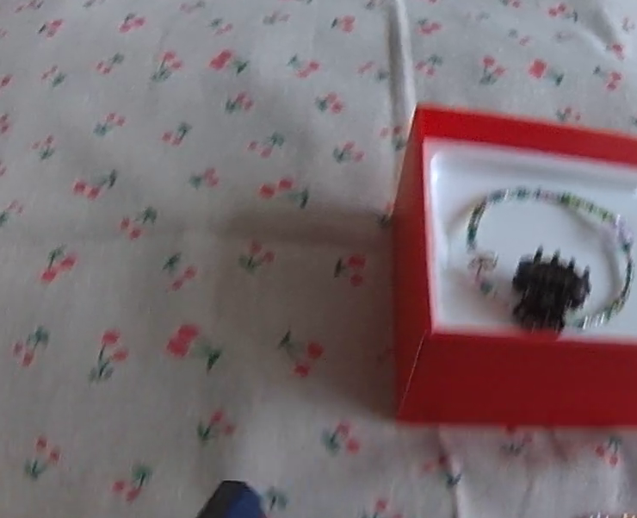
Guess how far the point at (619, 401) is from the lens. 18.1 cm
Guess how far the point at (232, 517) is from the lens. 10.3 cm
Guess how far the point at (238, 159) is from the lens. 26.1 cm
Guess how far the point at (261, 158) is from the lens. 26.1 cm
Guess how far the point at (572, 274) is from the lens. 18.0 cm
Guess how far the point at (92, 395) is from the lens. 19.5 cm
